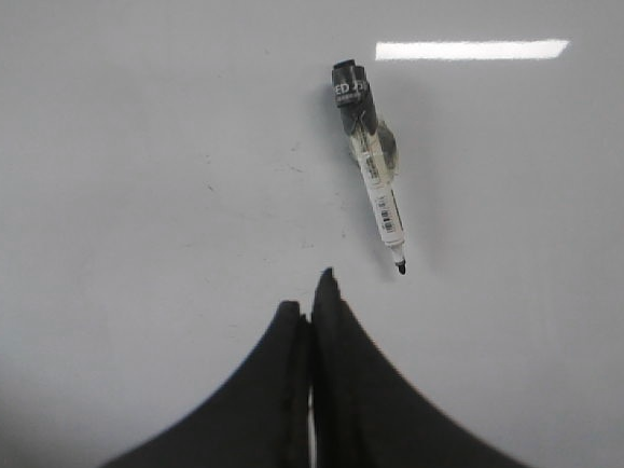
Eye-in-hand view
What's the 3D distance the surface at <286, 68> to the surface at <481, 345>? Report lengths in cm. No need to be exact.
22

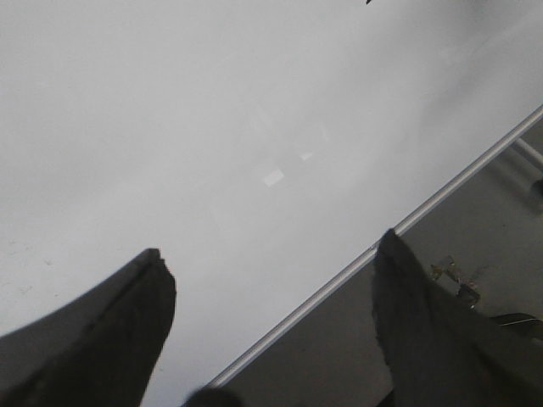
What's the 3D distance the surface at <336, 41> to the surface at <245, 127>? Report lengths in cm. No need to be exact.
10

